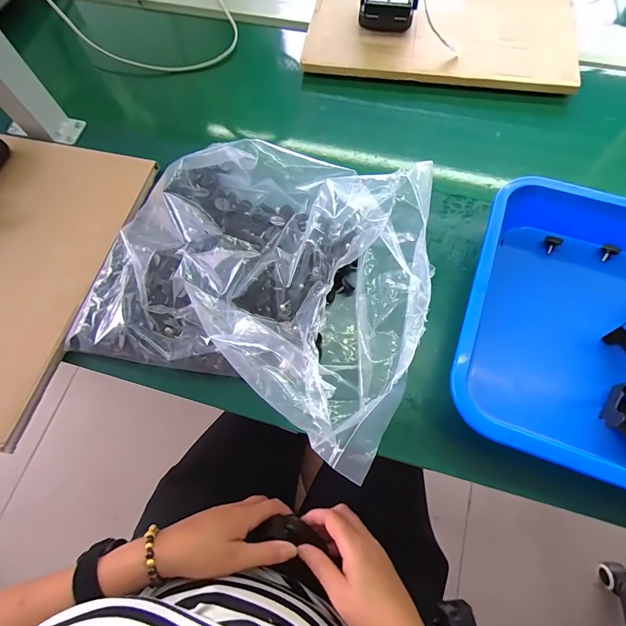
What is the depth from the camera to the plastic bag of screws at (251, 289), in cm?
34.9
